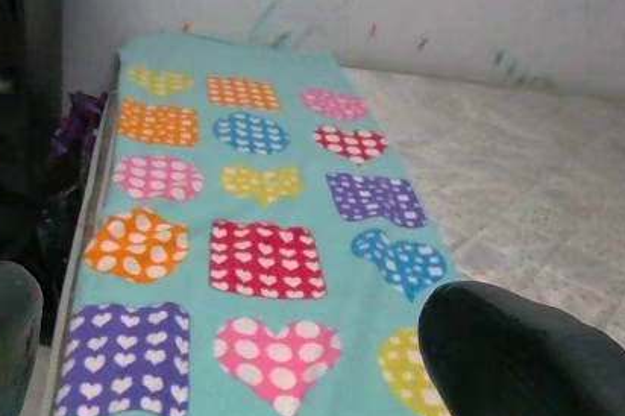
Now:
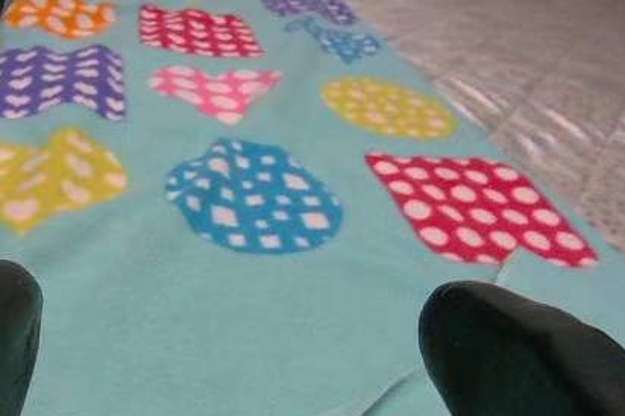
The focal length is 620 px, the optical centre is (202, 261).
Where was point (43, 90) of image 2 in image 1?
[114, 379]
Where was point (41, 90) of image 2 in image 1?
[113, 379]
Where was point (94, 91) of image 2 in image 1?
[160, 385]
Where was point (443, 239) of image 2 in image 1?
out of view
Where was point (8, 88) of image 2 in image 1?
[83, 370]
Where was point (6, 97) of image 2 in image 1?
[81, 386]
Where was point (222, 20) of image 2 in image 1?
[290, 237]
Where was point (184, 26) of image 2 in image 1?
[252, 253]
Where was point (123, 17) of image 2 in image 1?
[195, 240]
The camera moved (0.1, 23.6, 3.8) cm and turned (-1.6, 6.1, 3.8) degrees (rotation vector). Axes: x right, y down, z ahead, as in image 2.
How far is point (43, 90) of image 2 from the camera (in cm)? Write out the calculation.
Match in image 1: (114, 379)
Lens distortion: small
With the camera's turn undone = (114, 379) rotated by (1.6, -6.1, -3.8) degrees = (54, 371)
Parallax in y = 371 - 90 = 281 px
Pixels from centre = 371 - 261 = 110 px
Depth = (focal length * move down - pixels from centre * move ahead) / parallax = (620 * 23.6 - 110 * 3.8) / 281 = (14632 - 418) / 281 = 14214 / 281 = 50.6 cm
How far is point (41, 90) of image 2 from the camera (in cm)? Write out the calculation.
Match in image 1: (113, 379)
Lens distortion: small
With the camera's turn undone = (113, 379) rotated by (1.6, -6.1, -3.8) degrees = (53, 371)
Parallax in y = 371 - 90 = 281 px
Pixels from centre = 371 - 261 = 110 px
Depth = (focal length * move down - pixels from centre * move ahead) / parallax = (620 * 23.6 - 110 * 3.8) / 281 = (14632 - 418) / 281 = 14214 / 281 = 50.6 cm
